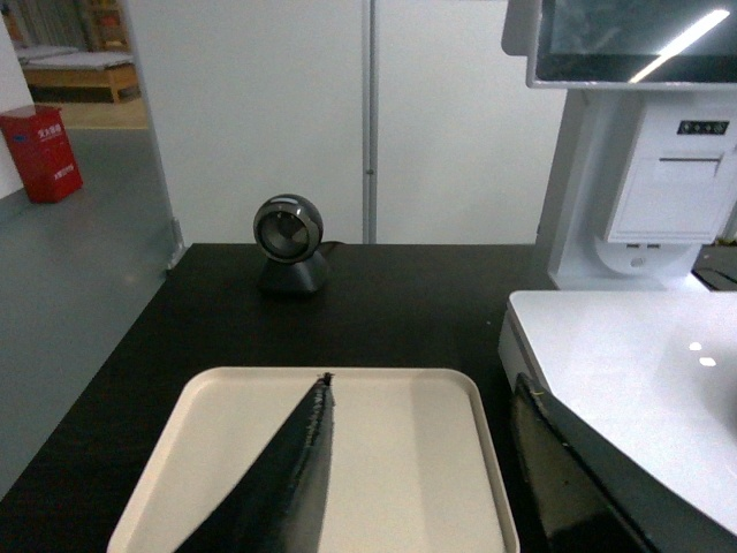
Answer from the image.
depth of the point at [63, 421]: 45.5 centimetres
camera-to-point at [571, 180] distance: 52.7 centimetres
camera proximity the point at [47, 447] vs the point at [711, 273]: the point at [47, 447]
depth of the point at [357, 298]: 64.4 centimetres
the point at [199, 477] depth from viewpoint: 40.2 centimetres
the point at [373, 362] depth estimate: 53.0 centimetres
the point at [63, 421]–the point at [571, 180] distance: 59.0 centimetres
